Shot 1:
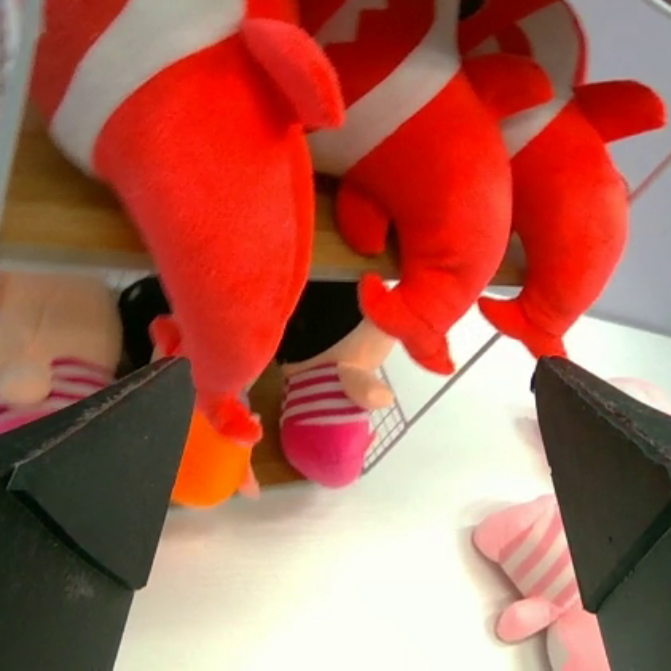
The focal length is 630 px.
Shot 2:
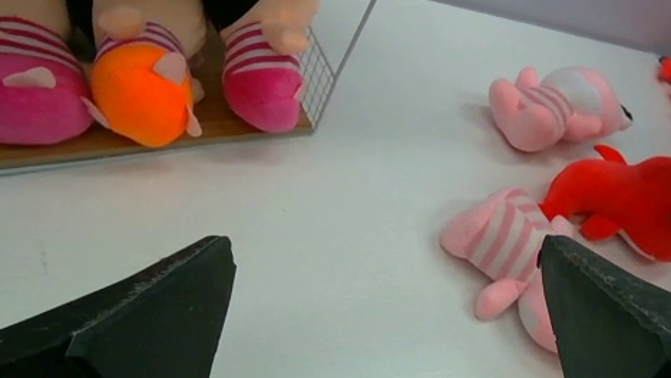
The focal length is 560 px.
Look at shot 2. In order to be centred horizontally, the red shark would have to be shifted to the left.
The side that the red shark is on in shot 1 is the left.
